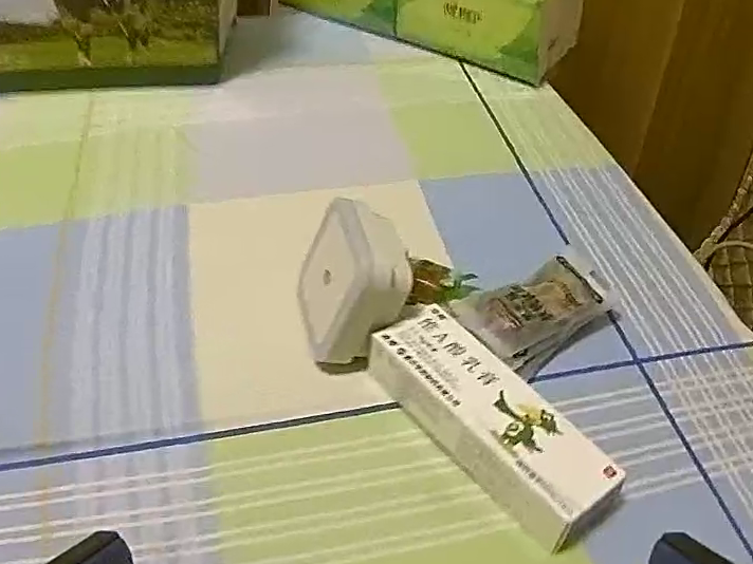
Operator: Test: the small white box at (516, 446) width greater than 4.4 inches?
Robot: no
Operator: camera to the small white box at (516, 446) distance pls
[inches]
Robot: ~12.8 inches
